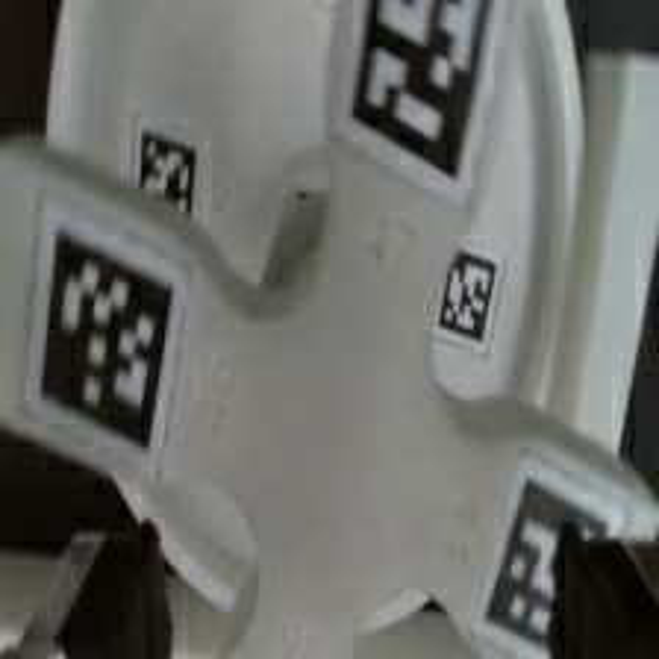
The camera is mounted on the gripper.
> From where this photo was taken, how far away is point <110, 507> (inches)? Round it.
The depth is 8 in.
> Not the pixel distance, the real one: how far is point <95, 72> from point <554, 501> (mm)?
Just about 167 mm.
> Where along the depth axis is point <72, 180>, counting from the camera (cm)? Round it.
Close to 8 cm.
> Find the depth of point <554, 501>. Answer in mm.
Approximately 96 mm.
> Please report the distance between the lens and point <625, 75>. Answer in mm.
It's about 167 mm away.
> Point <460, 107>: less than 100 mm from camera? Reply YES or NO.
YES.
